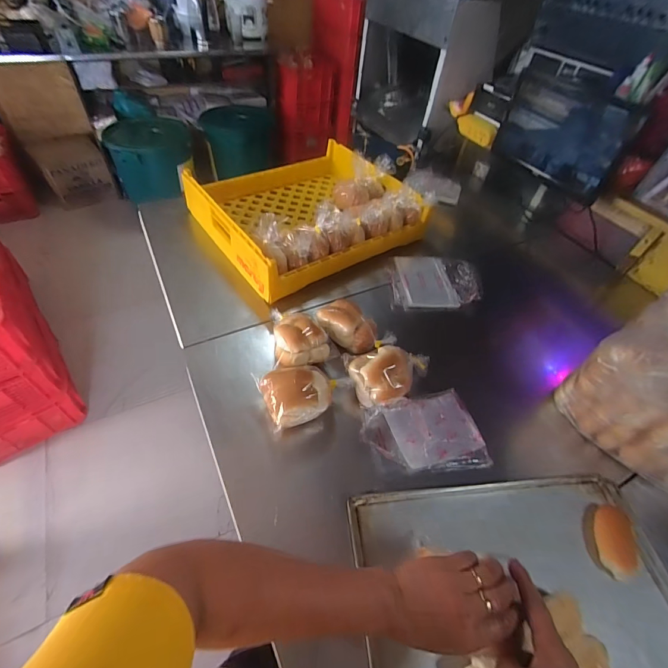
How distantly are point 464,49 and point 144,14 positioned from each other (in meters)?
1.652

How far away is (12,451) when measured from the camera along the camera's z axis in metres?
1.185

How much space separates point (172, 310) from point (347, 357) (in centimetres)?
42.8

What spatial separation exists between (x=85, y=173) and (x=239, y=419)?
2309 millimetres

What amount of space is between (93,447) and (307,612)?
118.0cm

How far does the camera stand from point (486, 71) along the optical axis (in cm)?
136.1

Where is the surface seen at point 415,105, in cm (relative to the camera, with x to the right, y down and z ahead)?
(36.4, -102.5, 157.1)

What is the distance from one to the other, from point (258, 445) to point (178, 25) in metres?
2.487

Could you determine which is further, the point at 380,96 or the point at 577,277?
the point at 380,96

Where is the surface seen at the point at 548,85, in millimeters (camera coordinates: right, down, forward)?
(710, -825, 1176)

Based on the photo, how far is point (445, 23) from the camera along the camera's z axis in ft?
3.948

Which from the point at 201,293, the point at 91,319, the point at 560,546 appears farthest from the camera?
the point at 91,319

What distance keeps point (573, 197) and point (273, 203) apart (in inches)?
35.67

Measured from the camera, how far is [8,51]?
1500mm

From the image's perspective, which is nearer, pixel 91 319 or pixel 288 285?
pixel 288 285

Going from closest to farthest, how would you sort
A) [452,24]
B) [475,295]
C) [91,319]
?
[475,295]
[452,24]
[91,319]

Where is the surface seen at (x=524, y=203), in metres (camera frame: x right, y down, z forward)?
(0.676, -0.465, 1.261)

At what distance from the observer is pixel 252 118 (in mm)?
2158

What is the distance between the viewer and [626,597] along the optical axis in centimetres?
52.3

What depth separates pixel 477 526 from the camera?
1.836 ft

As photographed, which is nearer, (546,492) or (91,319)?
(546,492)

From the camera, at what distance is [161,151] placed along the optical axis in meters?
1.799

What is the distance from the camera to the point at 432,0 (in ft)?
4.036
